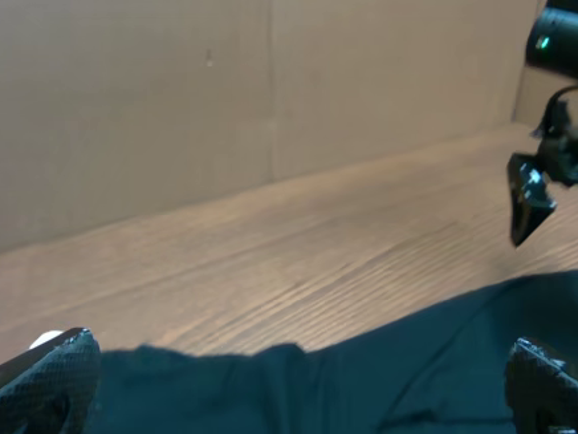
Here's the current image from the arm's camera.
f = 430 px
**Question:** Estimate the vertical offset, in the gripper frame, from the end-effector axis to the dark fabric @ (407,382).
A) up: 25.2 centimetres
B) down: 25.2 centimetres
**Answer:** B

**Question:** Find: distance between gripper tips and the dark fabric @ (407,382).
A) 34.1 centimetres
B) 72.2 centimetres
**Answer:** A

